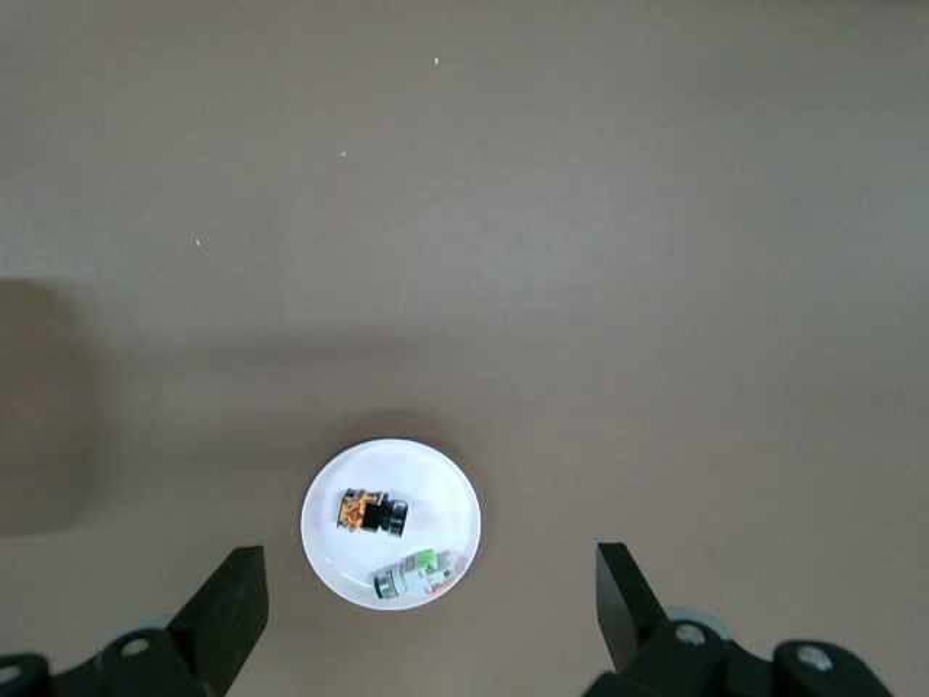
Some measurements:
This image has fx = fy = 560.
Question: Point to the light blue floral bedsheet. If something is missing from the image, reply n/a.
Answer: n/a

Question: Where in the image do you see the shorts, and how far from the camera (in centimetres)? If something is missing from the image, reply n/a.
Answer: n/a

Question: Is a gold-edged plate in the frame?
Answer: no

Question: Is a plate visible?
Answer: yes

